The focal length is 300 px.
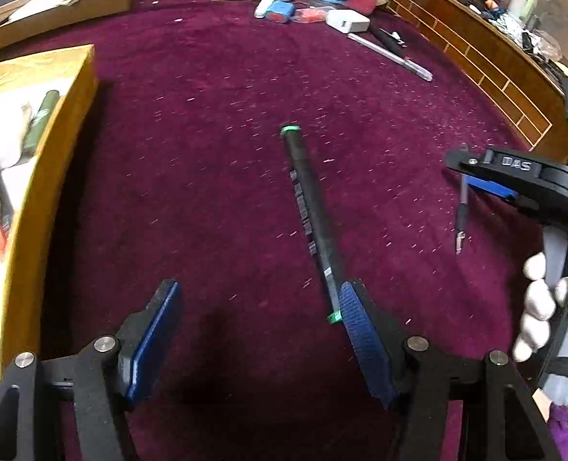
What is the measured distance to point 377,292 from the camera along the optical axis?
0.18 m

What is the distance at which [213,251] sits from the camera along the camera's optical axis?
0.563 feet

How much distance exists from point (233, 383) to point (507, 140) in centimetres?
44.1

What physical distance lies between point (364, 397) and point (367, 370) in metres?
0.09

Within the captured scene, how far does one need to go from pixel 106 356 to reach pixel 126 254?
4.03 inches

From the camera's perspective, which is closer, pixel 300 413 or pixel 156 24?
pixel 300 413

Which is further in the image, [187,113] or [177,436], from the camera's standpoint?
[187,113]

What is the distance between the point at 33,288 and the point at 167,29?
34.8cm

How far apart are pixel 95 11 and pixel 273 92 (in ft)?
1.04

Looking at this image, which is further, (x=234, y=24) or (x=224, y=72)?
(x=234, y=24)

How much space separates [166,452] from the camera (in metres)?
0.11

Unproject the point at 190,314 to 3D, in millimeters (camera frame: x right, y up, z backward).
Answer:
(-49, -45, -150)

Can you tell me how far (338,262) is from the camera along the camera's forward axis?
173 mm

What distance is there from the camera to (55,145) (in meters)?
0.14

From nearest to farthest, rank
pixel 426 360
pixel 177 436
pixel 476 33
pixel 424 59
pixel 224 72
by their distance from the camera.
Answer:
pixel 426 360 → pixel 177 436 → pixel 224 72 → pixel 424 59 → pixel 476 33

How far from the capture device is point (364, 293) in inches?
3.86

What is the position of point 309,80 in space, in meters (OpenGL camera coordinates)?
(0.030, 0.159, -0.289)

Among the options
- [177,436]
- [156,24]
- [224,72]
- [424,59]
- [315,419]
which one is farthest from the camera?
[424,59]

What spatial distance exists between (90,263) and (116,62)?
0.23 metres

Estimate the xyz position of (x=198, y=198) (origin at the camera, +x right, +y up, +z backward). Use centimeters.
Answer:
(-5.5, 2.0, -18.7)

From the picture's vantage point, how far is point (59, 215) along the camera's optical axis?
0.15 meters

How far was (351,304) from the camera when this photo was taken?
100mm

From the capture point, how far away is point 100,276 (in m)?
0.14
